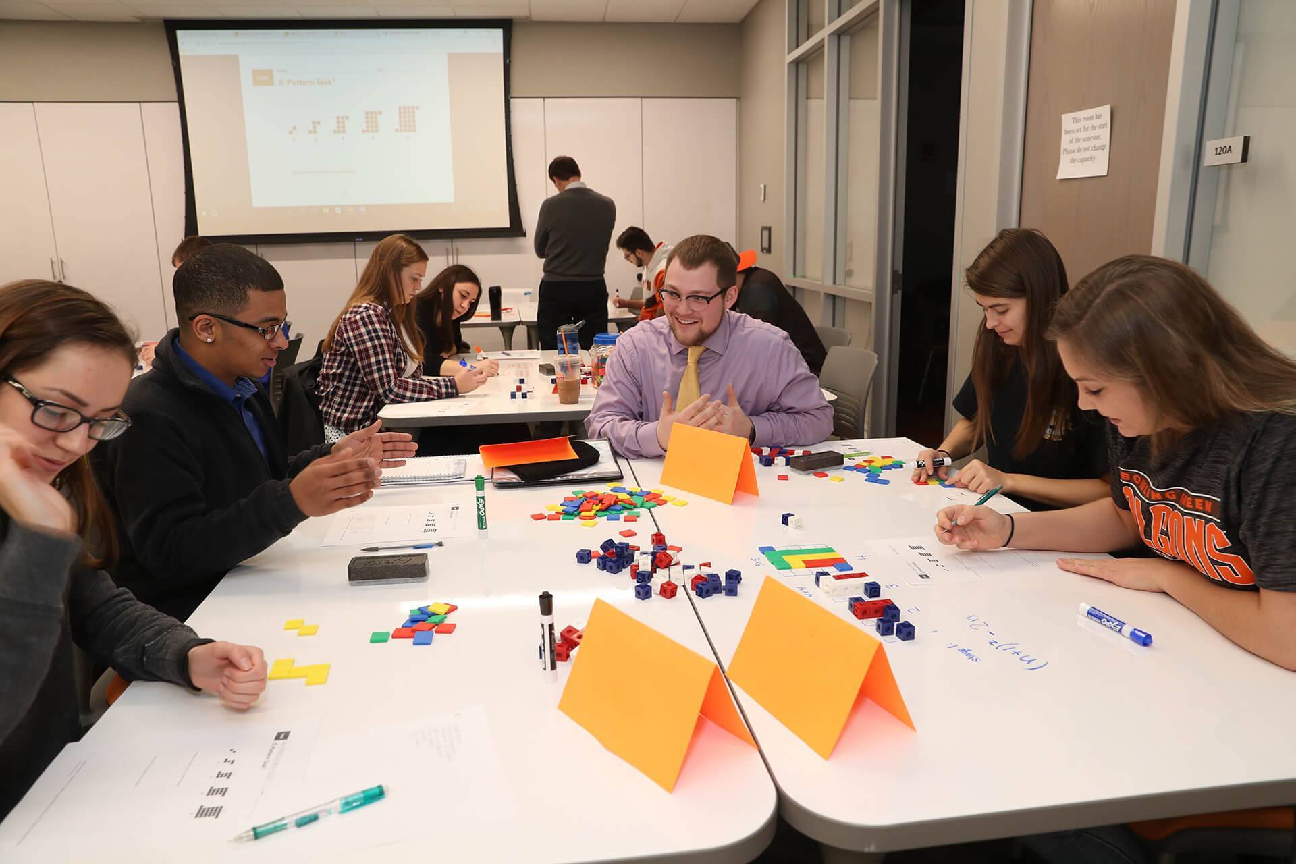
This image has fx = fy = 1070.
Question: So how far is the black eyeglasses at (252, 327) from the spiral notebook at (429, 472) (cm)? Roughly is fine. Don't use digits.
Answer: Forty-six centimetres

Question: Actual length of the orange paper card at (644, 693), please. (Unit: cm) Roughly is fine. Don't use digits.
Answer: Twenty-one centimetres

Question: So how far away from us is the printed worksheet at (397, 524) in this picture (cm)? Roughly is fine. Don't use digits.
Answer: One hundred sixty-eight centimetres

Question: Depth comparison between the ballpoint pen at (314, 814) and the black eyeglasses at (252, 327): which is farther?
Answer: The black eyeglasses

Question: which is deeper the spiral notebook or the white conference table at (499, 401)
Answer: The white conference table

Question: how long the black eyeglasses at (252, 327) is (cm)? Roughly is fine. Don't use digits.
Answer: Fifteen centimetres

